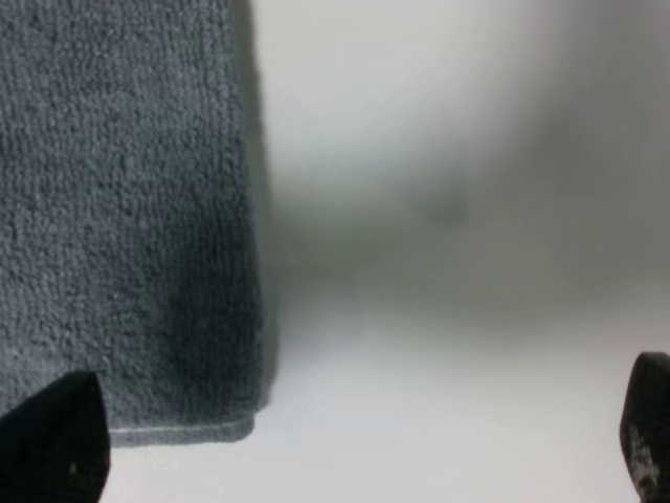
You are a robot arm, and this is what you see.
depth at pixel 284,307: 16.4 cm
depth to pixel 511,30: 15.5 cm
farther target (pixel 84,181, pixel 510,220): Pixel 510,220
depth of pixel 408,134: 15.8 cm
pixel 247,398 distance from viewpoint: 16.3 cm
